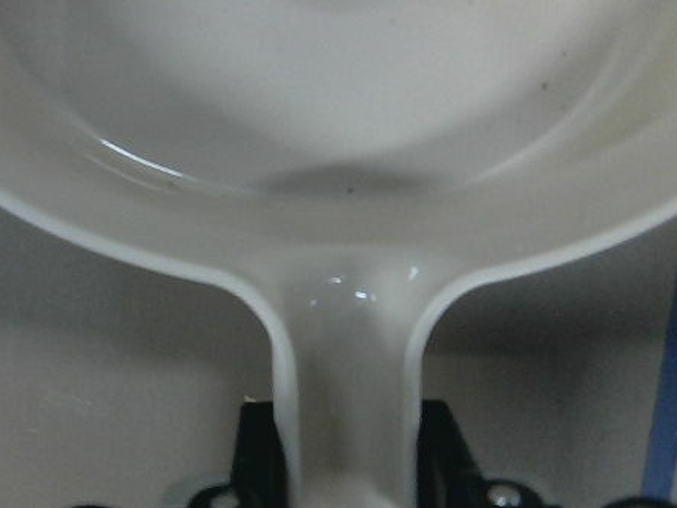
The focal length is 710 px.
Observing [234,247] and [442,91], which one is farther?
[442,91]

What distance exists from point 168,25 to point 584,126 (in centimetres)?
11.2

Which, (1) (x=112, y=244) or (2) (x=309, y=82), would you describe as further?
(2) (x=309, y=82)

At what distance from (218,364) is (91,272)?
0.150ft

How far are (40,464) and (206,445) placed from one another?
0.162 ft

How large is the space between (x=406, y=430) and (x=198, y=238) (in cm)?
6.3

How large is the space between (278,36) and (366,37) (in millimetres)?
23

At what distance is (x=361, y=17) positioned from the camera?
0.192 meters

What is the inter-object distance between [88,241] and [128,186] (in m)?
0.039

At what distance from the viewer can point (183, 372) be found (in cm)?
20.4

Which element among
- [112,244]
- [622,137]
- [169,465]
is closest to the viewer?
[112,244]

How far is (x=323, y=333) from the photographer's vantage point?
0.150 metres

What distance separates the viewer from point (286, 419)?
0.144m

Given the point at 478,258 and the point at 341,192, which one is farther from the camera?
the point at 341,192

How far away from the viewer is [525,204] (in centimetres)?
17.7

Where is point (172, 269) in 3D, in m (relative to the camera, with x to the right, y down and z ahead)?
(-0.035, 0.003, 0.146)

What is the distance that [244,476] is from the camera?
0.120 meters

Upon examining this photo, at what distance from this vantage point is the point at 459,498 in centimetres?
11.0

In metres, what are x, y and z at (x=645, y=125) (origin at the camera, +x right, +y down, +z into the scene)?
(0.074, -0.031, 0.180)

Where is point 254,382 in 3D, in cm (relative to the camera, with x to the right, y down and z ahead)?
(-2.5, 3.8, 20.7)

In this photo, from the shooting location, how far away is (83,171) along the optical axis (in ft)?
0.570

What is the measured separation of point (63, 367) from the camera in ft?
0.657

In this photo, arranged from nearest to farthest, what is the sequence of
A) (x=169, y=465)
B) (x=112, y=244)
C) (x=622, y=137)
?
(x=112, y=244), (x=622, y=137), (x=169, y=465)
